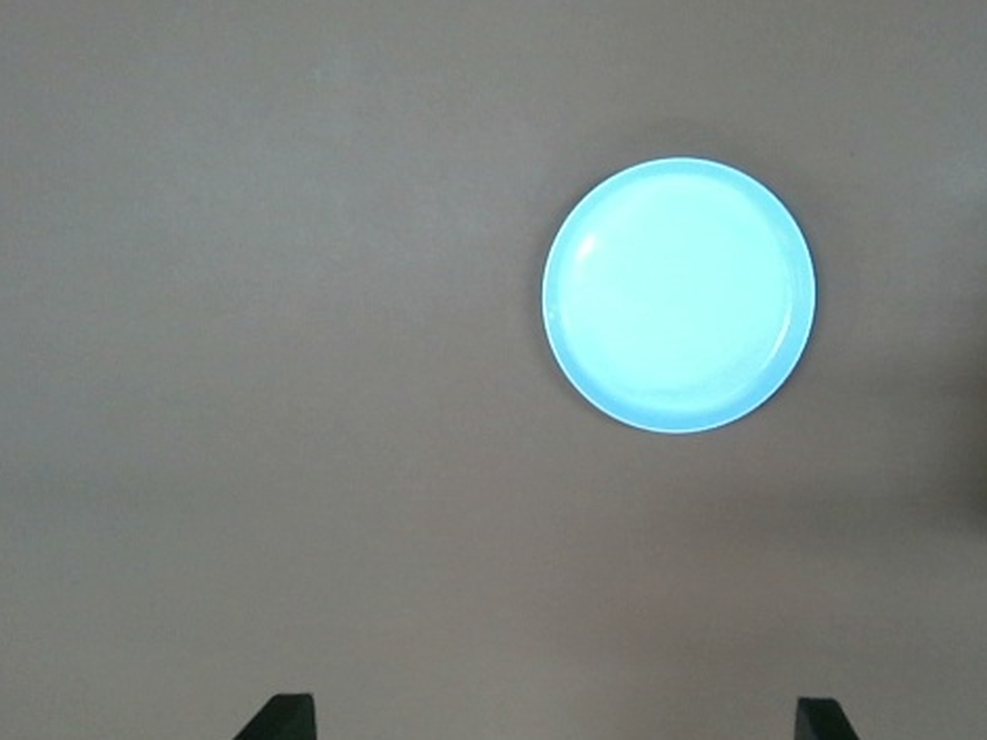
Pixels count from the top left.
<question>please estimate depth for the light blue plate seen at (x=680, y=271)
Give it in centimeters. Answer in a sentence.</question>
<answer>The distance from the camera to the light blue plate seen at (x=680, y=271) is 56.3 cm.</answer>
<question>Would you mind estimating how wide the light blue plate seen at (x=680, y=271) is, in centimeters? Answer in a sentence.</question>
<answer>The true width of the light blue plate seen at (x=680, y=271) is 18.5 cm.</answer>
